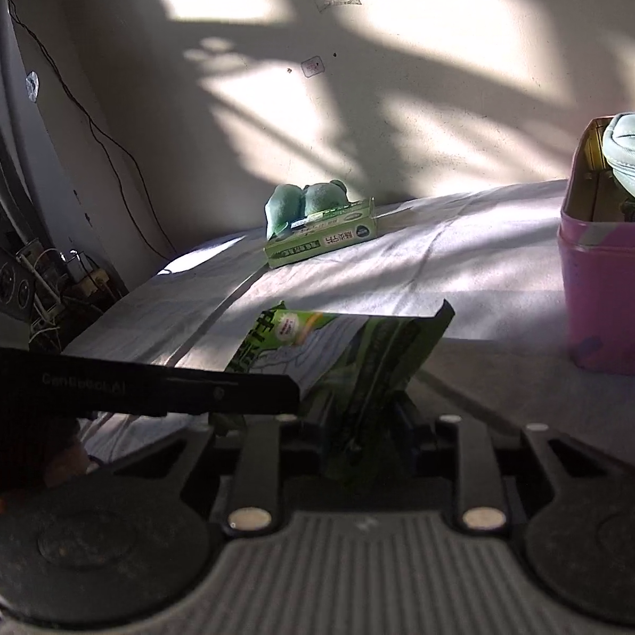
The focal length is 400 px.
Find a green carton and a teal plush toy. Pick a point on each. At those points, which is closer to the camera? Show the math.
Green carton: at (349, 225), depth ~ 41.2 cm
Teal plush toy: at (290, 203), depth ~ 49.2 cm
Comparison: 41.2 < 49.2
Answer: green carton
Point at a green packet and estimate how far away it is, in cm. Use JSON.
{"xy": [349, 364], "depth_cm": 15.1}
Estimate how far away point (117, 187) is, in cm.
74.5
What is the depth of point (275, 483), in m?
0.066
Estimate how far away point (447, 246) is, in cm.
33.3
